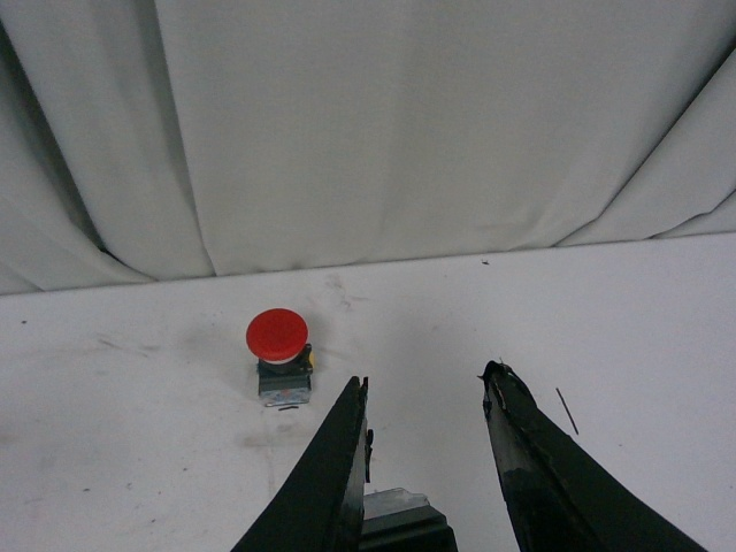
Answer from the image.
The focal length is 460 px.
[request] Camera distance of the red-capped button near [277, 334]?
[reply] Around 28.7 cm
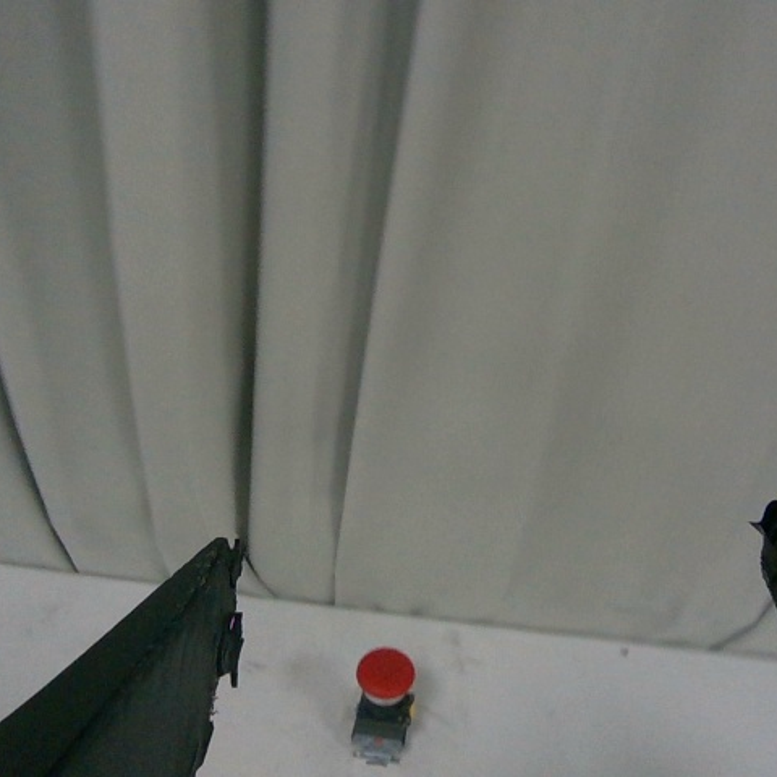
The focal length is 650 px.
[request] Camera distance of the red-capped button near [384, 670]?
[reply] Around 41.6 cm
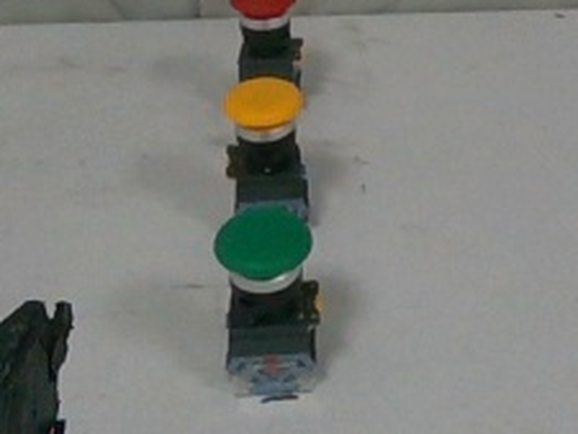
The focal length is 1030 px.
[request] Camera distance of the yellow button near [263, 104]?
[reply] Around 48.6 cm
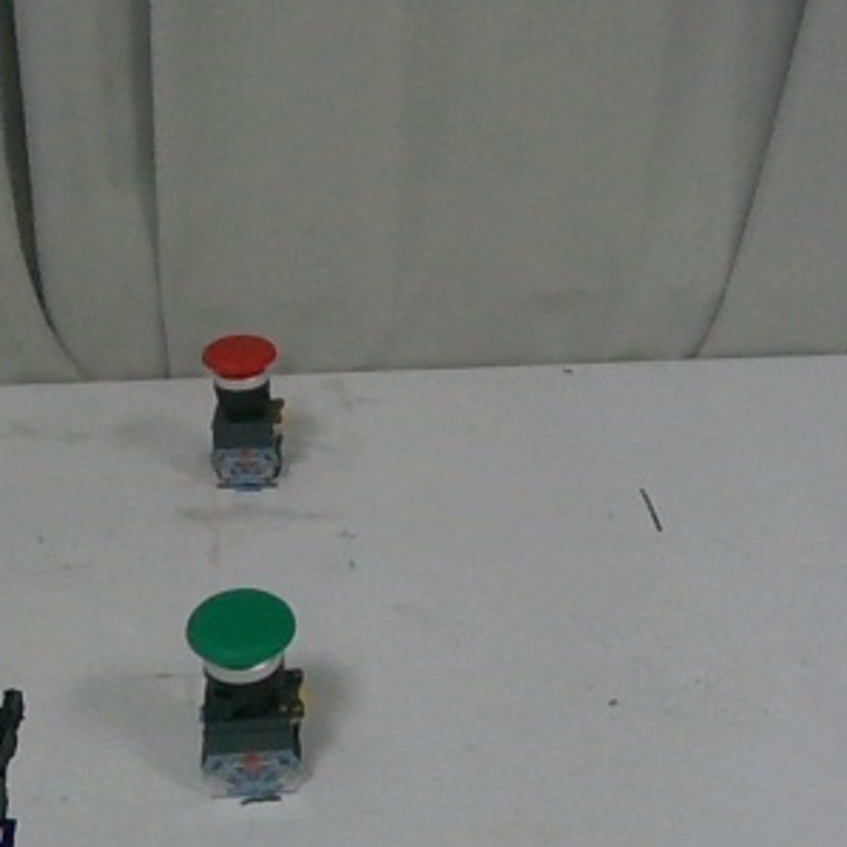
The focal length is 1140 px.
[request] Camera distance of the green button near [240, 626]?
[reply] Around 39.9 cm
